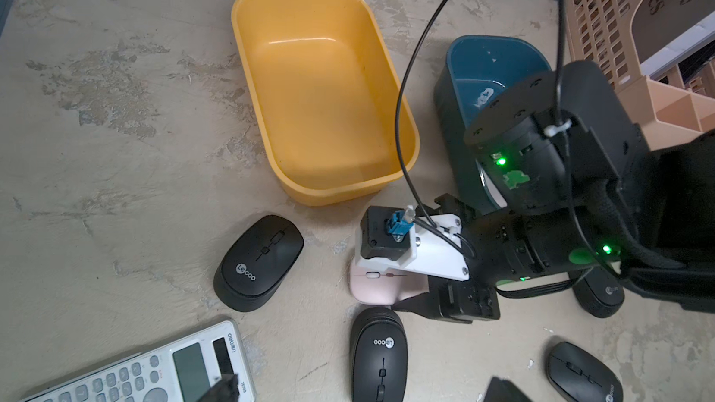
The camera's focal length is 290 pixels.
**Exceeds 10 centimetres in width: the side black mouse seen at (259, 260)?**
No.

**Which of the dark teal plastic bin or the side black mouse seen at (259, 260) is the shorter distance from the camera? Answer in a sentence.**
Depth-wise, of the dark teal plastic bin and the side black mouse seen at (259, 260), the nearer is the side black mouse.

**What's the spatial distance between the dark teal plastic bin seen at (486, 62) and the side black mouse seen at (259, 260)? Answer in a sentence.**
From the dark teal plastic bin seen at (486, 62) to the side black mouse seen at (259, 260) it is 39.5 centimetres.

